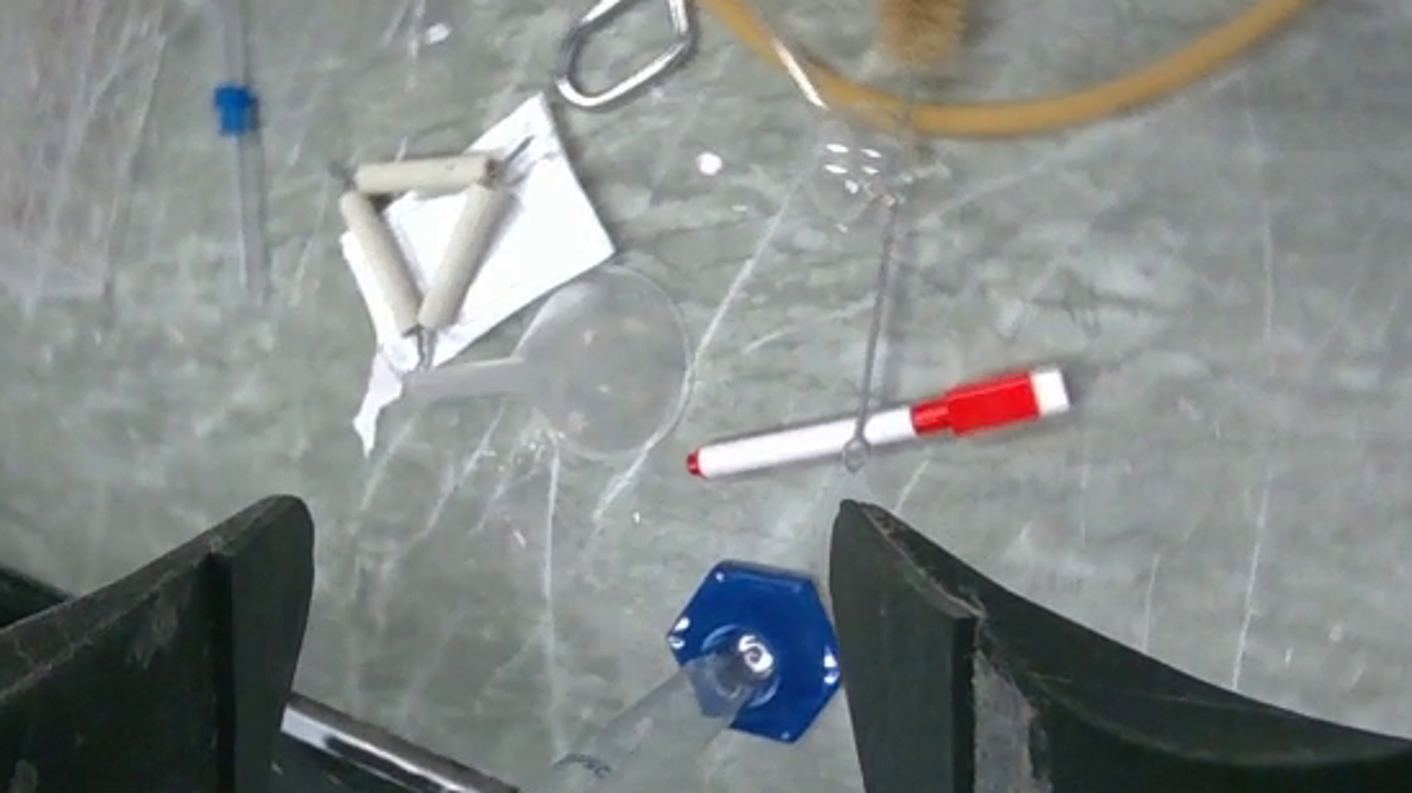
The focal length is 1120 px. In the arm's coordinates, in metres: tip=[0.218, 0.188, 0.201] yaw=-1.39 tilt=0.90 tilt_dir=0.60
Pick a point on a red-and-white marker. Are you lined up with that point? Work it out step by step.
Red-and-white marker: pixel (1006, 400)
Spot straight below the gripper: (902, 413)
Offset right in the image ≈ 0.028 m
Offset up in the image ≈ 0.005 m
Image right, in the arm's axes = (cos(yaw), sin(yaw)) = (cos(-1.39), sin(-1.39)) = (0.180, -0.984)
Image up, in the arm's axes = (-sin(yaw), cos(yaw)) = (0.984, 0.180)
Move = offset right × image right + offset up × image up = 0.028 × (0.180, -0.984) + 0.005 × (0.984, 0.180) = (0.010, -0.027) m
New position = tip + move = (0.218, 0.188) + (0.010, -0.027) = (0.228, 0.161) m
Distance to move = √(0.010² + (-0.027)²) = 0.029 m
Lined up (within 0.02 m)? 0.029 ≥ 0.02, so no
